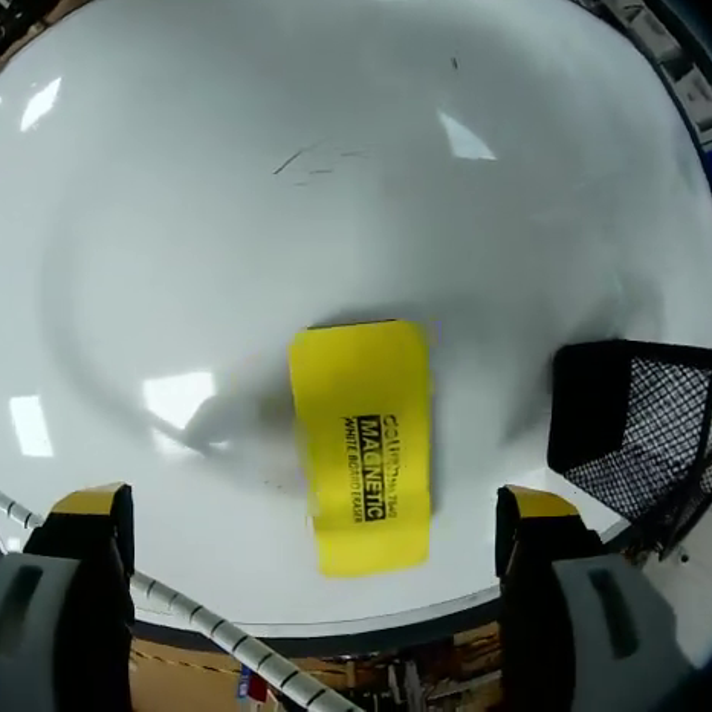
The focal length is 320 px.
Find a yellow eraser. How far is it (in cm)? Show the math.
Position in the image: (359, 376)
Opposite edges: (302, 456), (430, 441)
Size in the image = sqrt((430 - 302)^2 + (456 - 441)^2) = 129 px
Real size ≈ 4.8 cm
Depth = focal length * real size / size in the image = 320 * 4.8 / 129 = 11.9 cm
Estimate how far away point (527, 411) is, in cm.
13.8
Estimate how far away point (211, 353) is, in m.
0.14
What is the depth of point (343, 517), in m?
0.12
